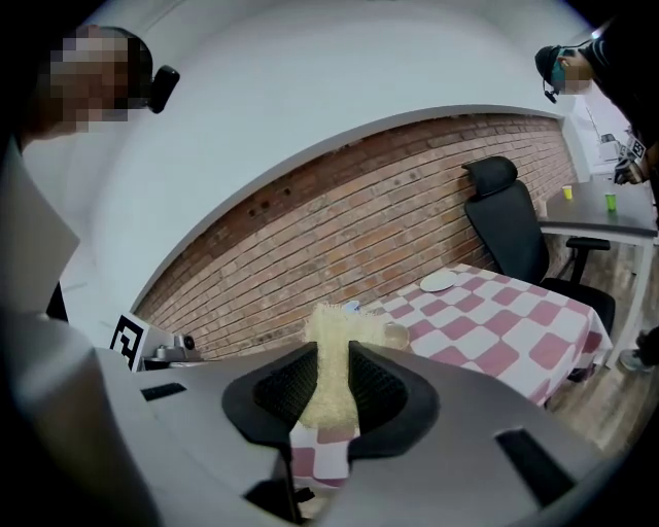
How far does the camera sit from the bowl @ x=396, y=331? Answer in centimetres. About 41.5 centimetres.
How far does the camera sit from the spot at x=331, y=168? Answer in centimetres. About 63.0 centimetres.
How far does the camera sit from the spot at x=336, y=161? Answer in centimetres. About 62.3 centimetres.
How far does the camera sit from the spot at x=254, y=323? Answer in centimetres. About 78.5 centimetres.
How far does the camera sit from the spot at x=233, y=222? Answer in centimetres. About 69.4 centimetres.
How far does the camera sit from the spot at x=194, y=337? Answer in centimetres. About 85.4 centimetres.
